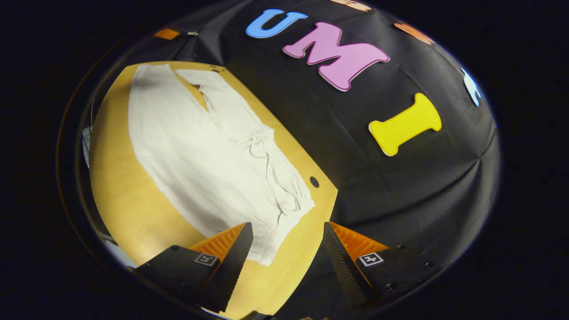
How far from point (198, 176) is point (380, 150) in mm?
605

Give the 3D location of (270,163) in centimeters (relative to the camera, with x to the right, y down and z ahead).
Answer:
(-4.3, -0.1, 42.5)

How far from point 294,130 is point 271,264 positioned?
1.977 feet

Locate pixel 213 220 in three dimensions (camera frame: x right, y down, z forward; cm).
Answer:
(-12.6, 11.3, 20.8)

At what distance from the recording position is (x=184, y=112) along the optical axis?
0.298m

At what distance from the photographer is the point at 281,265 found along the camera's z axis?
0.747 feet

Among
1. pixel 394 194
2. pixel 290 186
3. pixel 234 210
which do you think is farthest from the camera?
pixel 394 194

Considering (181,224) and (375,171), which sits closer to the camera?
(181,224)

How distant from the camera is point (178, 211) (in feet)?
0.565

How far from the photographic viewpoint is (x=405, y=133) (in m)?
0.382

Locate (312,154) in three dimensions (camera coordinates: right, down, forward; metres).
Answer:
(0.128, -0.051, 0.657)

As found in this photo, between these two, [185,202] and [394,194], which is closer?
[185,202]

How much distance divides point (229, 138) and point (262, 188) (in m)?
0.181

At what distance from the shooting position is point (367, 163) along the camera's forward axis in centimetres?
52.9

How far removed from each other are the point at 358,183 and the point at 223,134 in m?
0.589

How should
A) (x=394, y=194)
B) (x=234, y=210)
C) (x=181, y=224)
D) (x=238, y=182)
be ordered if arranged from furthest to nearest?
(x=394, y=194) > (x=238, y=182) > (x=234, y=210) > (x=181, y=224)

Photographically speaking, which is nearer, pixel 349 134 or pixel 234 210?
pixel 234 210

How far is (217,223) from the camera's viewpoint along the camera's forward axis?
210 mm

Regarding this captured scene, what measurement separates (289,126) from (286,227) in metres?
0.514

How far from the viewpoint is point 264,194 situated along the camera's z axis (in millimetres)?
331

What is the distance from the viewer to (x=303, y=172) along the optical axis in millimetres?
534

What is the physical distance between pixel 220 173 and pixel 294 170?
0.840ft

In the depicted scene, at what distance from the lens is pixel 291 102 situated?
0.589m
